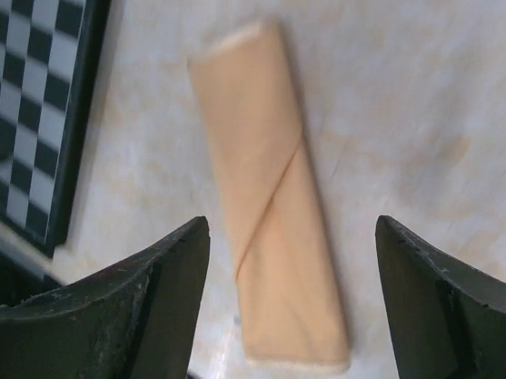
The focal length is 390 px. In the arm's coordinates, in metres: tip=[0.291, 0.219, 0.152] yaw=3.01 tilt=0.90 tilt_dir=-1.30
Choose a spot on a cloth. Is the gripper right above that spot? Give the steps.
Cloth: at (292, 324)
Where the gripper would land: (380, 187)
Offset right in the image ≈ -0.062 m
Offset up in the image ≈ -0.107 m
Image right, in the arm's axes = (cos(yaw), sin(yaw)) = (cos(3.01), sin(3.01)) = (-0.991, 0.131)
Image up, in the arm's axes = (-sin(yaw), cos(yaw)) = (-0.131, -0.991)
Move = offset right × image right + offset up × image up = -0.062 × (-0.991, 0.131) + (-0.107) × (-0.131, -0.991) = (0.075, 0.098) m
Goal = tip + move = (0.291, 0.219) + (0.075, 0.098) = (0.366, 0.317) m
Length of the move = √(0.075² + 0.098²) = 0.123 m
Lined up (within 0.02 m)? 0.123 ≥ 0.02, so no
